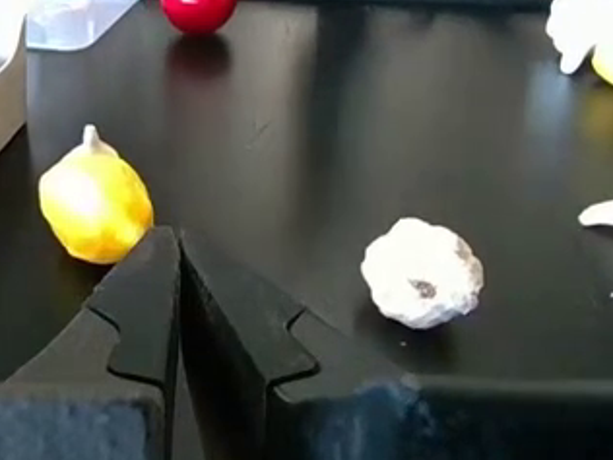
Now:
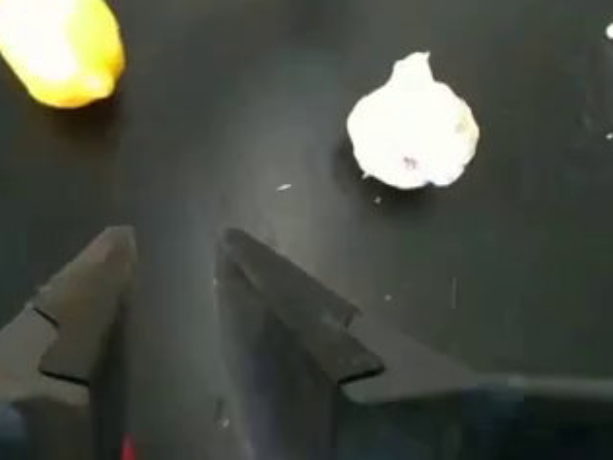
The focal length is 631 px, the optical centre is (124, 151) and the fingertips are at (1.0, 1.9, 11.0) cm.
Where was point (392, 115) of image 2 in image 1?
[399, 250]
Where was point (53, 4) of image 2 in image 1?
[94, 170]
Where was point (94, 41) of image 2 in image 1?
[127, 195]
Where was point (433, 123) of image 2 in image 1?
[435, 251]
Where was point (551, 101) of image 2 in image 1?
[547, 269]
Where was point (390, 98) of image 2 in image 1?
[395, 239]
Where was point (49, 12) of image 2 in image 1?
[91, 174]
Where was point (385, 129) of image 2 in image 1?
[395, 262]
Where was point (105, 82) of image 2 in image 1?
[136, 231]
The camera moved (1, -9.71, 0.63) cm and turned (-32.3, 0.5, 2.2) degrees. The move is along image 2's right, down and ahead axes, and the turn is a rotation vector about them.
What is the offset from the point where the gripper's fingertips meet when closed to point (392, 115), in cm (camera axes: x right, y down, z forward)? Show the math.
In image 1: (399, 250)
Lens distortion: small
Without the rotation = (399, 250) rotated by (32.3, -0.5, -2.2) degrees = (411, -133)
Parallax in y = -133 - 115 = -248 px
Pixels from centre = -133 - 151 = -284 px
Depth = (focal length × move down - pixels from centre × move ahead) / parallax = (631 × (-9.71) - (-284) × 0.63) / (-248) = (-6127.01 - (-178.92)) / (-248) = -5948.09 / (-248) = 24.0 cm
Right of the camera = (x - centre x) × depth / focal length = (392 - 124) × 24.0 / 631 = 10.2 cm
Down from the camera = (y - centre y) × depth / focal length = (115 - 151) × 24.0 / 631 = -1.4 cm
Offset = (right, down, depth) - fingertips = (10.2, -1.4, 24.0) - (1.0, 1.9, 11.0) = (9.2, -3.3, 13.0) cm
If I closed now, would that point be between the fingertips? no
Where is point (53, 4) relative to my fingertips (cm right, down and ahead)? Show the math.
In image 1: (94, 170)
Lens distortion: small
Without the rotation = (94, 170) rotated by (32.3, -0.5, -2.2) degrees = (76, -220)
Parallax in y = -220 - 4 = -224 px
Pixels from centre = -220 - 151 = -371 px
Depth = (focal length × move down - pixels from centre × move ahead) / parallax = (631 × (-9.71) - (-371) × 0.63) / (-224) = (-6127.01 - (-233.73)) / (-224) = -5893.28 / (-224) = 26.3 cm
Right of the camera = (x - centre x) × depth / focal length = (53 - 124) × 26.3 / 631 = -3.0 cm
Down from the camera = (y - centre y) × depth / focal length = (4 - 151) × 26.3 / 631 = -6.1 cm
Offset = (right, down, depth) - fingertips = (-3.0, -6.1, 26.3) - (1.0, 1.9, 11.0) = (-4.0, -8.0, 15.3) cm
If I closed now, would that point be between the fingertips? no
